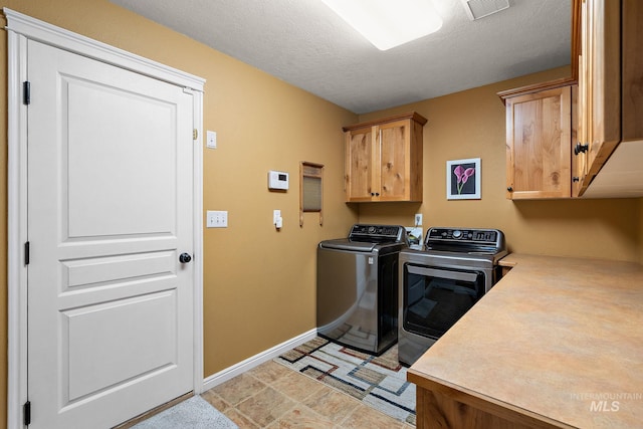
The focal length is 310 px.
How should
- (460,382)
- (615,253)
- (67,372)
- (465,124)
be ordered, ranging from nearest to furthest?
(460,382), (67,372), (615,253), (465,124)

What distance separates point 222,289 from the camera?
7.47ft

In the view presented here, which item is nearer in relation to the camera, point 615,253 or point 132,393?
point 132,393

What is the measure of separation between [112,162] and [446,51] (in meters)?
2.29

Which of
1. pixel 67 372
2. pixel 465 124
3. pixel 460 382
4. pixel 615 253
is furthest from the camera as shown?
pixel 465 124

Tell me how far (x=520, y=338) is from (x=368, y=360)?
1.96m

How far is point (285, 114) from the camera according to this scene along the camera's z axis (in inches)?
109

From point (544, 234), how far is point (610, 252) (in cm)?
42

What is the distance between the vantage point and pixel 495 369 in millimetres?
706

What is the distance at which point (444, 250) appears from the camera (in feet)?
8.54

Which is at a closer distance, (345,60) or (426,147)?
(345,60)

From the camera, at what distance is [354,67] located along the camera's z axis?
2.47 m

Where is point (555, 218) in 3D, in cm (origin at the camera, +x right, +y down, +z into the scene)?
(189, 3, 250)

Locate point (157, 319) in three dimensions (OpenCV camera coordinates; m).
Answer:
(-1.03, 0.66, 1.94)

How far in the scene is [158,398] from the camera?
1937mm

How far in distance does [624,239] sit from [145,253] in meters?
3.29

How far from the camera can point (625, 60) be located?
1.95 feet

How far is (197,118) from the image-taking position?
210cm

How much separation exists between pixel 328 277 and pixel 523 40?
7.80 feet

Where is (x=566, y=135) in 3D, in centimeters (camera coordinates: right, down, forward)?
(171, -56, 217)

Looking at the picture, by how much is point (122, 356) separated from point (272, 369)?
1.10 m

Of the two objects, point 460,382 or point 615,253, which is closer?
point 460,382

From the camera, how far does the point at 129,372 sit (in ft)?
5.95
